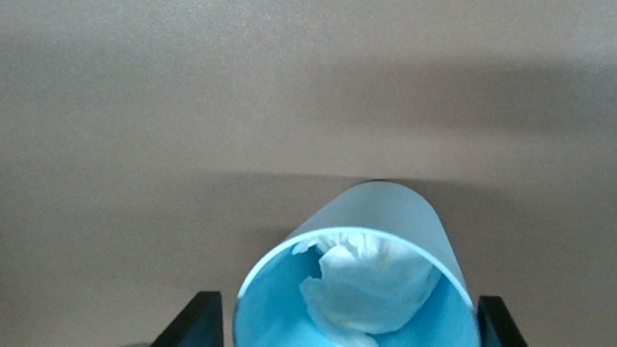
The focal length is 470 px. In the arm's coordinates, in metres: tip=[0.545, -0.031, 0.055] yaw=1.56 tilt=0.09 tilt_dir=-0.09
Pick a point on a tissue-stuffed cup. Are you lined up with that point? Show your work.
Tissue-stuffed cup: pixel (364, 283)
Where the gripper would land: (352, 304)
Gap right in the image ≈ 0.005 m
Gap up in the image ≈ 0.007 m
Image right, in the arm's axes = (cos(yaw), sin(yaw)) = (cos(1.56), sin(1.56)) = (0.011, 1.000)
Image up, in the arm's axes = (-sin(yaw), cos(yaw)) = (-1.000, 0.011)
Move = gap right · image right + gap up · image up = 0.005 · (0.011, 1.000) + 0.007 · (-1.000, 0.011) = (-0.007, 0.005) m
New position = tip + move = (0.545, -0.031) + (-0.007, 0.005) = (0.538, -0.026) m
Length of the move = √((-0.007)² + 0.005²) = 0.009 m
Lined up (within 0.02 m)? 0.009 < 0.02, so yes
